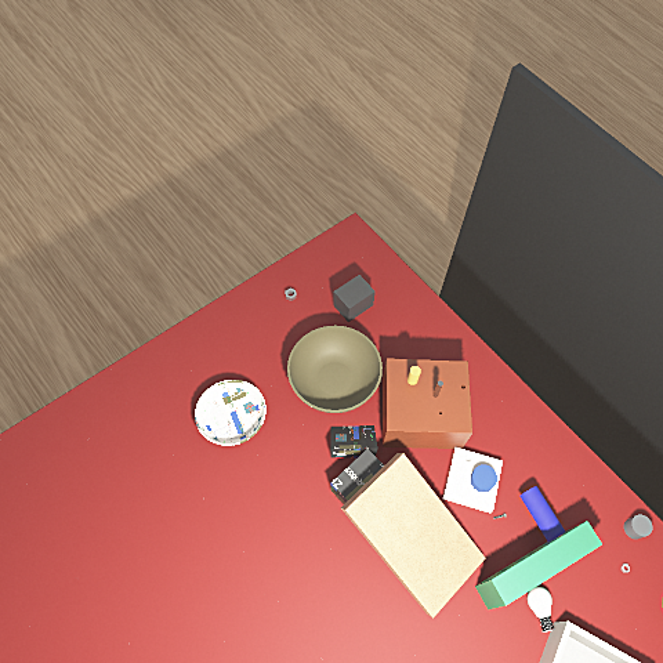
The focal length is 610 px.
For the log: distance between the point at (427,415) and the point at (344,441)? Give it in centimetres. around 11.7 centimeters
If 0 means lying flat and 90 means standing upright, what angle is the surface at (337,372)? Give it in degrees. around 0 degrees
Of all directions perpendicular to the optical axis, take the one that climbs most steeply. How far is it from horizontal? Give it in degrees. around 27 degrees
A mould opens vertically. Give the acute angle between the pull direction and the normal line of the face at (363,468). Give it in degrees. around 0 degrees
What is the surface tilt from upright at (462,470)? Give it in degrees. around 90 degrees
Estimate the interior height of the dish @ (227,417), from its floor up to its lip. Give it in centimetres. around 2.2 centimeters
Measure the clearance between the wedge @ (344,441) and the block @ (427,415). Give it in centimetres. around 1.0 centimeters
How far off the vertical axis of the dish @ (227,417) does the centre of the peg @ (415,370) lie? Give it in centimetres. around 24.5 centimeters
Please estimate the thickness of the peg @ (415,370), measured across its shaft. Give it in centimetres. around 1.4 centimeters
